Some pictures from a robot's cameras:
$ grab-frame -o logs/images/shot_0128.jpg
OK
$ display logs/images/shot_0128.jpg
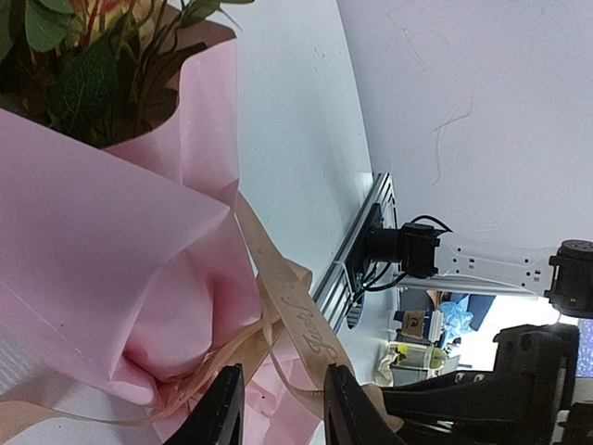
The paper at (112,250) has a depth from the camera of 8.5 cm.
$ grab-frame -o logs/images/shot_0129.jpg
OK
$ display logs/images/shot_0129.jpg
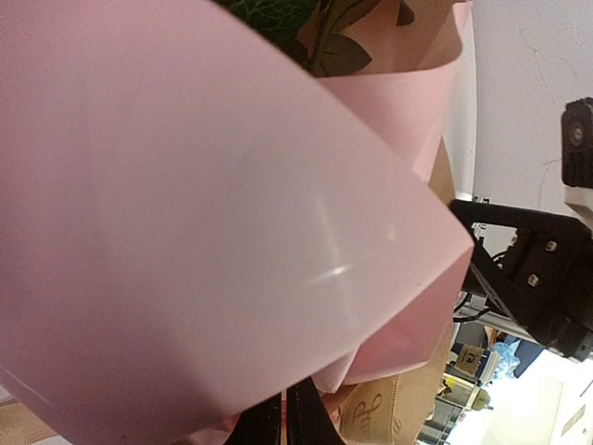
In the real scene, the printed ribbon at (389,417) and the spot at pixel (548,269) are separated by 11.1 cm, point to point.
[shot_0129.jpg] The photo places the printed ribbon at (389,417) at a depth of 11.0 cm.
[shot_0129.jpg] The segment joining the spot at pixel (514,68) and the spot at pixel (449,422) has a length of 117.2 cm.
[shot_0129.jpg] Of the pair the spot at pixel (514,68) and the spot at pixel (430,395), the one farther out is the spot at pixel (514,68).
